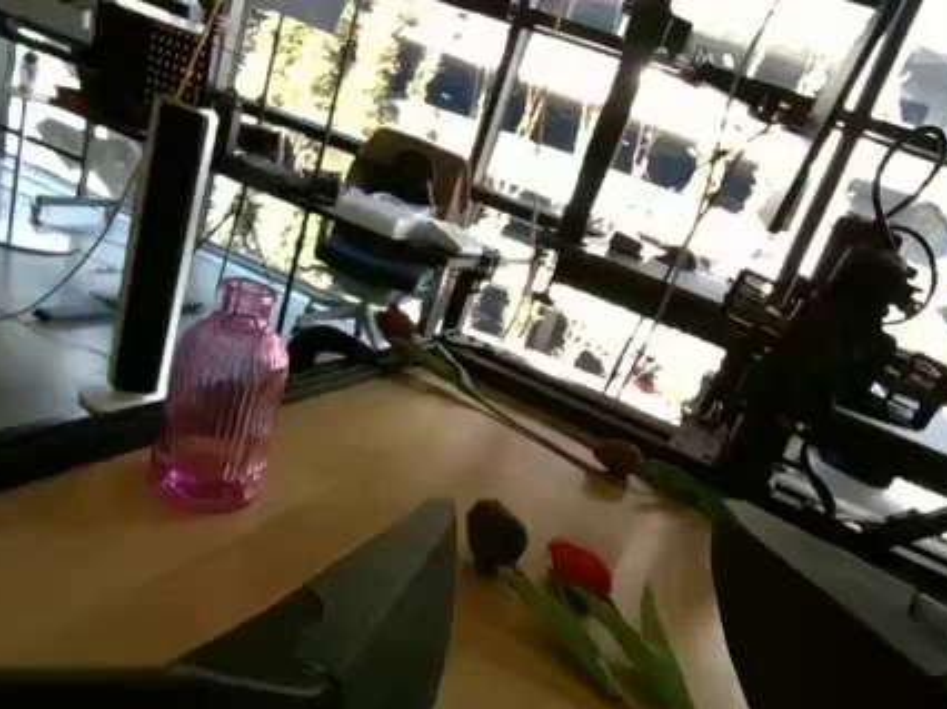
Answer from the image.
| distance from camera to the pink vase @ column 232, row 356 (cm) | 39.5 |
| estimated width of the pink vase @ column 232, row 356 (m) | 0.059 |
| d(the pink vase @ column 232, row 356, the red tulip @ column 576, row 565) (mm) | 239 |
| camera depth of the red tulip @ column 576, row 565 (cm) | 45.3 |
